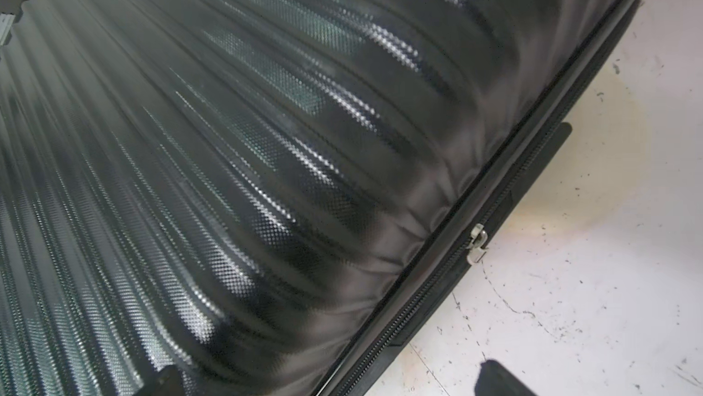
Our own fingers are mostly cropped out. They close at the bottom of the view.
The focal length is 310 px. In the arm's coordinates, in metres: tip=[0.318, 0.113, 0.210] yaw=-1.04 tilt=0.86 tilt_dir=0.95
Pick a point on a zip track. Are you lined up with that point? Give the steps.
Zip track: pixel (403, 314)
Where the gripper would land if lowered vertically: (423, 339)
Gap right in the picture ≈ 0.010 m (as if seen from straight overhead; perspective puts the point's pixel left of the landing spot)
Gap up in the picture ≈ 0.019 m
Picture right, in the arm's axes = (cos(yaw), sin(yaw)) = (cos(-1.04), sin(-1.04)) = (0.506, -0.862)
Picture up, in the arm's axes = (-sin(yaw), cos(yaw)) = (0.862, 0.506)
Move = gap right · picture right + gap up · picture up = 0.010 · (0.506, -0.862) + 0.019 · (0.862, 0.506) = (0.021, 0.001) m
Target = tip + move = (0.318, 0.113) + (0.021, 0.001) = (0.339, 0.114) m
Distance to move = √(0.021² + 0.001²) = 0.021 m
Lined up (within 0.02 m)? 0.021 ≥ 0.02, so no
